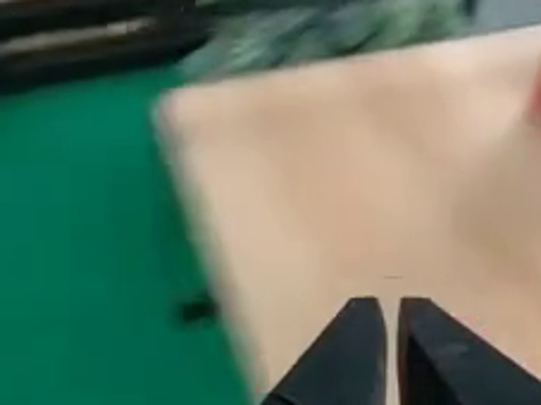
Between point 125,263 and point 508,113, what's closest to the camera? Answer in a sentence.
The nearer one is point 508,113.
Which is at less depth: point 65,275 or point 499,325? Tell me briefly.
Point 499,325, by the look of it.
If I drew a straight line from point 508,113 to point 98,115, how long would it be? Answer in a sentence.
The distance is about 274 mm.
Estimate the distance that separates point 125,263 and point 363,325. Tell me briefly.
About 325 mm.
How far does point 363,325 lie from the point of view of this shot? Tell me briefly.
Close to 94 mm.
In three-dimensional space, how far apart are point 499,325 and point 241,282? Tell me briefly.
Just about 75 mm.
